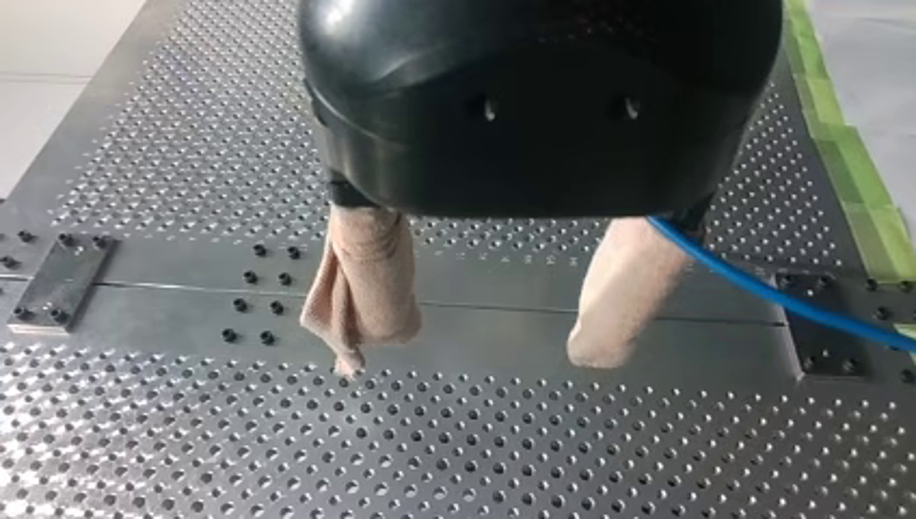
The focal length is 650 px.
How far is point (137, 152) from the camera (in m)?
0.661
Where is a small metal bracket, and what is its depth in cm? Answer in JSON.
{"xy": [46, 310], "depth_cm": 53.3}
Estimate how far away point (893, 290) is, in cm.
55.7
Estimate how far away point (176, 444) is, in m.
0.467
